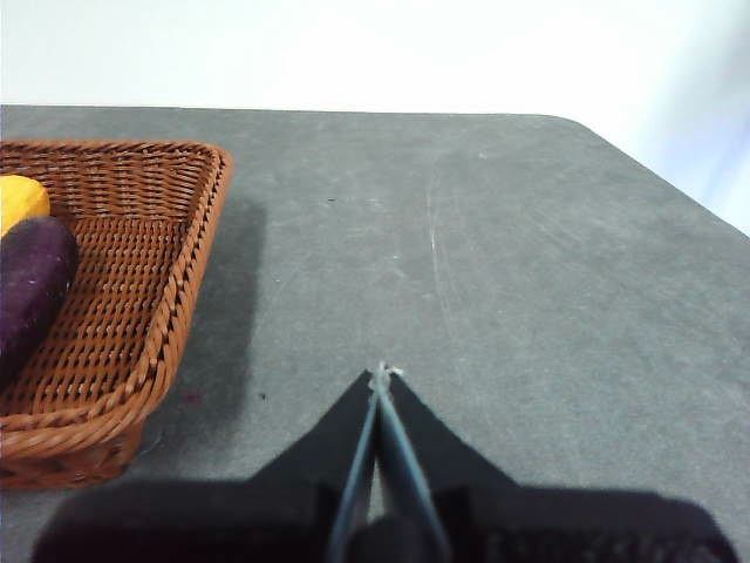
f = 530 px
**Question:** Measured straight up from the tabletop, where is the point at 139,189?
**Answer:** 3.7 centimeters.

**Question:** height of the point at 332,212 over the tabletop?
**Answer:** 0.0 centimeters.

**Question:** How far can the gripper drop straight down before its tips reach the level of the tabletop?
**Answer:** 12.0 centimeters.

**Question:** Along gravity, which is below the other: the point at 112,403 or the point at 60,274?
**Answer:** The point at 60,274.

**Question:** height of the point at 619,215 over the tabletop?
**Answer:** 0.0 centimeters.

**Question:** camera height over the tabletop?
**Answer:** 21.6 centimeters.

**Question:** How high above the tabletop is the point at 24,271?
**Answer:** 5.2 centimeters.

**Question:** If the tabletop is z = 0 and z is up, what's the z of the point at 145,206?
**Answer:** 2.4 centimeters.

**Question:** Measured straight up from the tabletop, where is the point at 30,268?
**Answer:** 5.2 centimeters.

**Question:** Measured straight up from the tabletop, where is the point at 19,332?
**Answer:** 4.4 centimeters.

